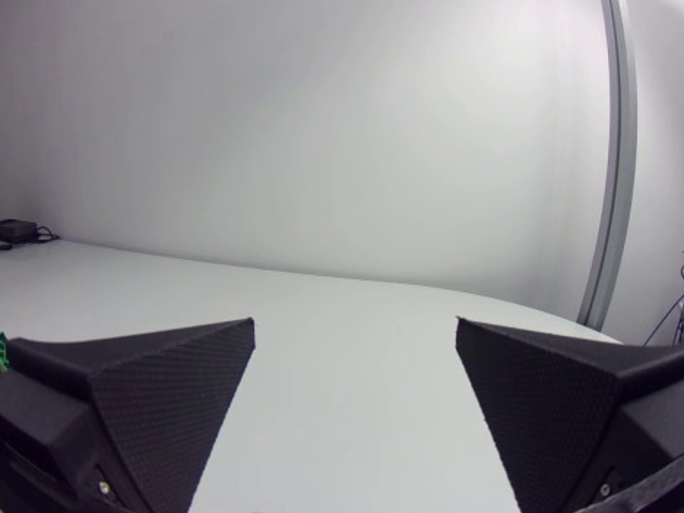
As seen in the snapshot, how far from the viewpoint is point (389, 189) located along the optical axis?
2.473 feet

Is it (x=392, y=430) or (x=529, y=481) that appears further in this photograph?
(x=392, y=430)

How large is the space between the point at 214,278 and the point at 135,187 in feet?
1.25

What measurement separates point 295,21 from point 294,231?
52.3 centimetres

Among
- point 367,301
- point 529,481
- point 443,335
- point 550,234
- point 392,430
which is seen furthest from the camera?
point 550,234

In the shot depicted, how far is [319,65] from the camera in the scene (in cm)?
68.3

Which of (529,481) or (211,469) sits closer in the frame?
(529,481)

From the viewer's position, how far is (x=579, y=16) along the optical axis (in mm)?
585

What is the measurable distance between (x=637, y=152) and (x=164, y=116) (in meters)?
1.37

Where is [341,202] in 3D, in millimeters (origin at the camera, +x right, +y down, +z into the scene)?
(-2, -125, 767)

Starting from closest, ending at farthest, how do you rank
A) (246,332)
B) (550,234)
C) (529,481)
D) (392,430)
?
(529,481) → (246,332) → (392,430) → (550,234)

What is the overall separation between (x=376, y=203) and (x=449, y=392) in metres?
0.49

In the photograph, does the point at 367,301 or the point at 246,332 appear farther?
the point at 367,301

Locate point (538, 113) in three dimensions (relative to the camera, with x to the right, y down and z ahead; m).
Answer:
(0.497, -0.362, 0.682)

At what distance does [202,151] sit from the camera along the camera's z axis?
0.75 m

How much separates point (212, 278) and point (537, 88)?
913 millimetres

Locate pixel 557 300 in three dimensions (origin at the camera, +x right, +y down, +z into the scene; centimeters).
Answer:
(61.7, 13.4, 80.9)

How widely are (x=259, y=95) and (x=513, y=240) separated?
726mm

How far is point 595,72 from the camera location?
630mm

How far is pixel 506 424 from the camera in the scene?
76 millimetres

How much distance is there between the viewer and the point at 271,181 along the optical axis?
76.1 centimetres

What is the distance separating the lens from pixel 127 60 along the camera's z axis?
67.8 cm

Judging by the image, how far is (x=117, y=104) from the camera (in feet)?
2.35
